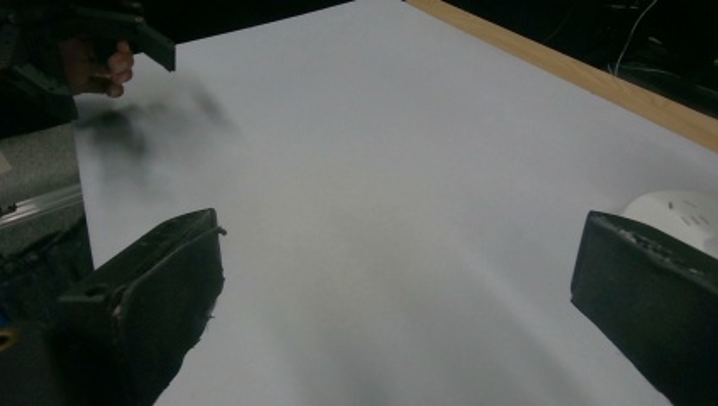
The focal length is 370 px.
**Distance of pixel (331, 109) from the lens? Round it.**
40 cm

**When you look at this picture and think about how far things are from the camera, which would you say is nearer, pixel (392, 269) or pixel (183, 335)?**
pixel (183, 335)

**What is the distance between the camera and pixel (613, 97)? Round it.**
43 cm

